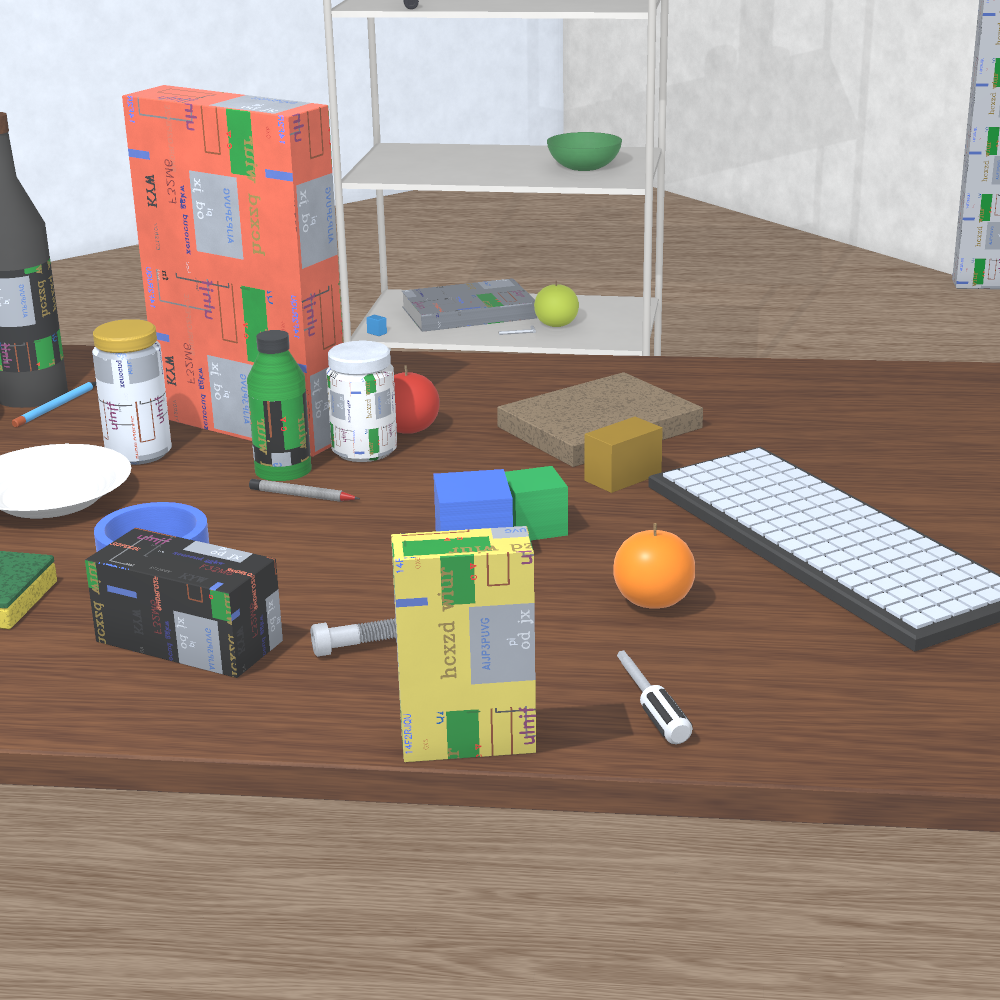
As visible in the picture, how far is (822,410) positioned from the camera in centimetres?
173.2

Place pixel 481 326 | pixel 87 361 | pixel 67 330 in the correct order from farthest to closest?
pixel 67 330, pixel 481 326, pixel 87 361

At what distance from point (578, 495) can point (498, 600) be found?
0.45 meters

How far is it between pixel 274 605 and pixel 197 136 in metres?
0.52

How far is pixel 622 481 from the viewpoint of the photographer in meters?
1.56

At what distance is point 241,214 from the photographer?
158.2 cm

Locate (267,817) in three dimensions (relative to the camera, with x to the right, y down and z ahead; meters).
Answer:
(-0.305, 0.416, 2.206)

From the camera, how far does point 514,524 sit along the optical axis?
146.6cm

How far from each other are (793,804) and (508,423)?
652mm

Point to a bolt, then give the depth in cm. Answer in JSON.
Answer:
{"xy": [349, 635], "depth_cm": 129.1}

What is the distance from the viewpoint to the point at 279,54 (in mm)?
4730

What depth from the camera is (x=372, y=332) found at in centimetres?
303.6

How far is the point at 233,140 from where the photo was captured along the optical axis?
5.097 feet

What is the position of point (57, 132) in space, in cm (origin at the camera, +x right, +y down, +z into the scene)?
(-116.3, -96.6, 442.5)

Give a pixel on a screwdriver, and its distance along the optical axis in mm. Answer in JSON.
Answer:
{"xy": [659, 705], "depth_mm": 1183}

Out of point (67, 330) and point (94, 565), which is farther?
point (67, 330)

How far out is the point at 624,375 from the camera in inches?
69.71

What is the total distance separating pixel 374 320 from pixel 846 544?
1.73 m

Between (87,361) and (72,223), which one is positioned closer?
(87,361)
